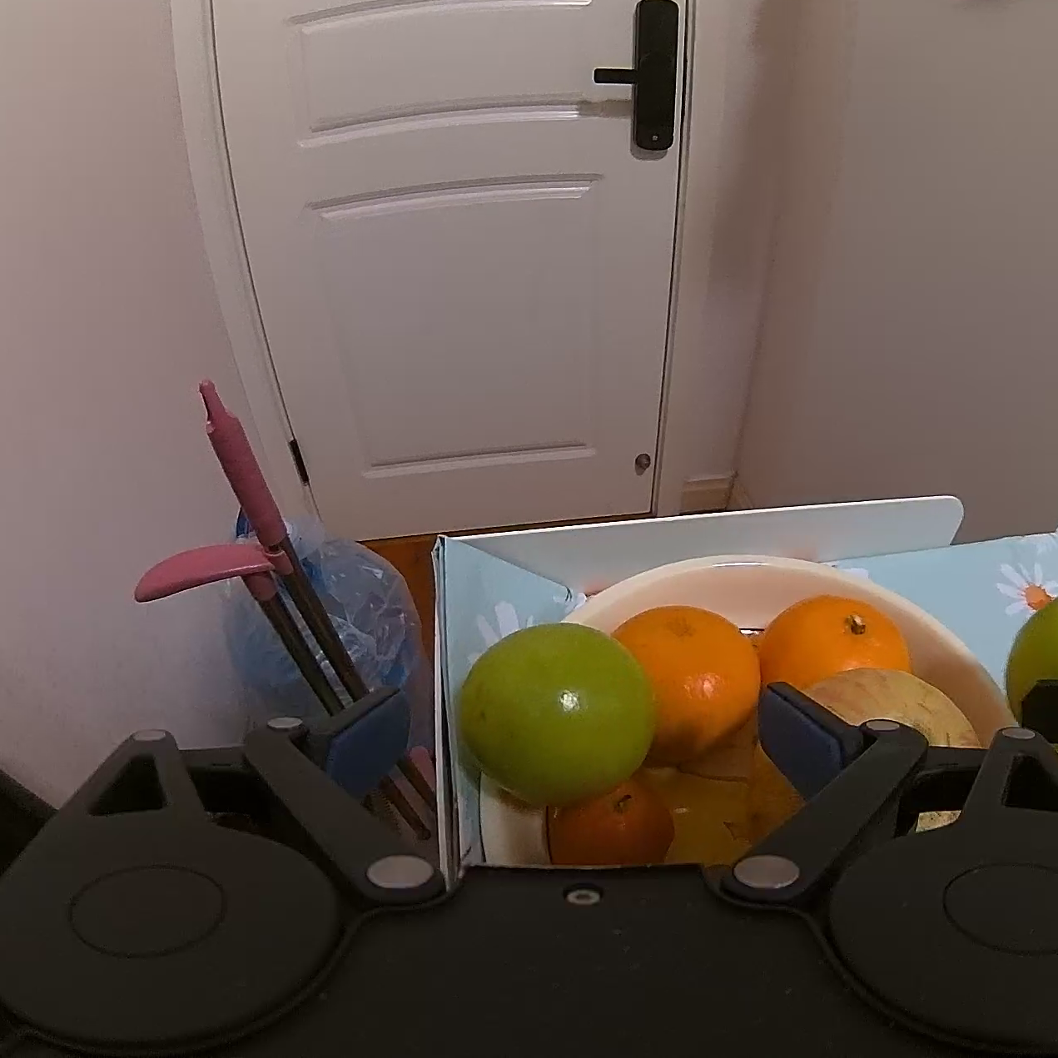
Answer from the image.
- Versus the bowl at pixel [952, 648], is the green fruit at pixel [557, 713] closer or farther in camera depth?
A. closer B. farther
- A
- In terms of the image's left and right, which way does the green fruit at pixel [557, 713] go to reach the bowl at pixel [952, 648]?
A. left B. right
- B
- Is the green fruit at pixel [557, 713] skinnier than 9 cm?
A. Yes B. No
- A
